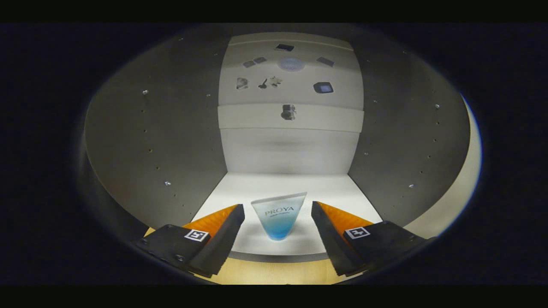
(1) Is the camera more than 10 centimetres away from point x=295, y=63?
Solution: Yep.
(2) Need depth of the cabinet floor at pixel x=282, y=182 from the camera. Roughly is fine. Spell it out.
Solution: Thirty-seven centimetres.
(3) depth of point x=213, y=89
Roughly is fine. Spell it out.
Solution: Thirty centimetres.
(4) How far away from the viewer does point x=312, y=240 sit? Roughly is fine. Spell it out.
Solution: Twenty centimetres.
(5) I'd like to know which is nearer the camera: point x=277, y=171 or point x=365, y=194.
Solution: Point x=365, y=194.
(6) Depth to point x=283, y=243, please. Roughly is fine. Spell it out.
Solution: Nineteen centimetres.
